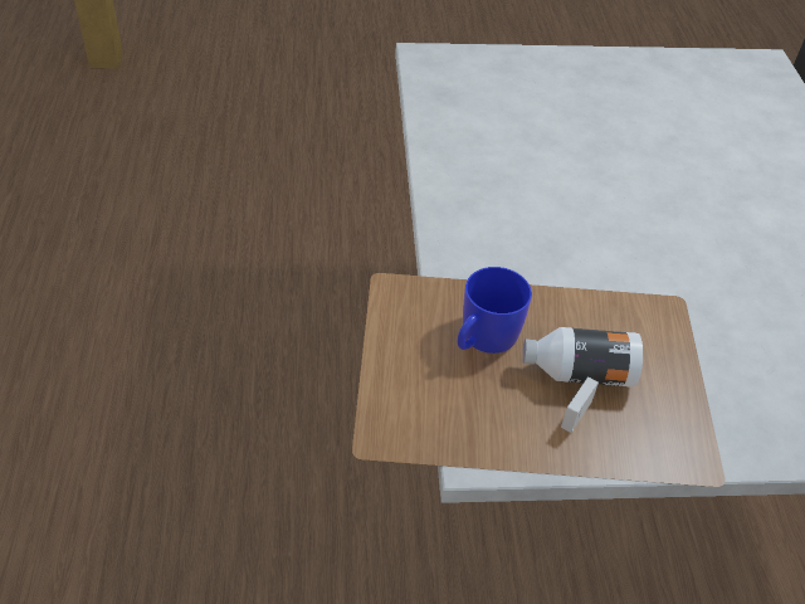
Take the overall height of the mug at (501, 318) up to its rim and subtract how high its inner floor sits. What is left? Approx. 7.5 cm.
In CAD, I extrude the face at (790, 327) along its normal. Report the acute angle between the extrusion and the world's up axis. Approx. 0°.
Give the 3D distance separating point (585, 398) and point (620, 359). Approx. 6.8 cm.
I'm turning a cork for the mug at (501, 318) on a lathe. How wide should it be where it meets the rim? Approx. 7.8 cm.
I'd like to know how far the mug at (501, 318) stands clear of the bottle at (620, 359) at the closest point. Approx. 1.6 cm.
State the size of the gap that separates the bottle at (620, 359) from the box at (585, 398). Approx. 0.5 cm.
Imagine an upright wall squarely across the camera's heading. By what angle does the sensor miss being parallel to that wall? Approx. 47°.
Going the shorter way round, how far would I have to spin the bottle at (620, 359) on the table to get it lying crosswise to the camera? Approx. 3°.
